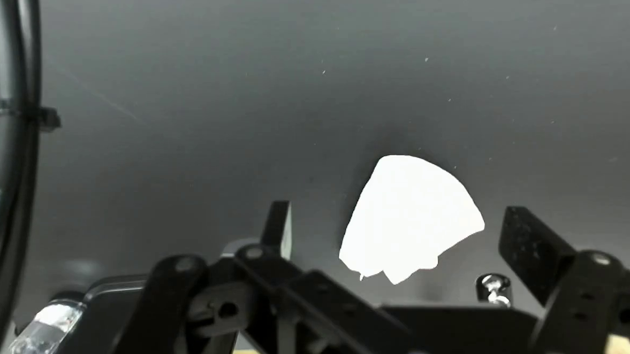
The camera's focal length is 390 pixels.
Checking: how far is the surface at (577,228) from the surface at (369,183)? Roughly 31 centimeters.
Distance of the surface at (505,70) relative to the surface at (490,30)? Close to 5 centimeters.
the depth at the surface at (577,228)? Close to 56 centimeters.
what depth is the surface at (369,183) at About 54 centimeters from the camera.
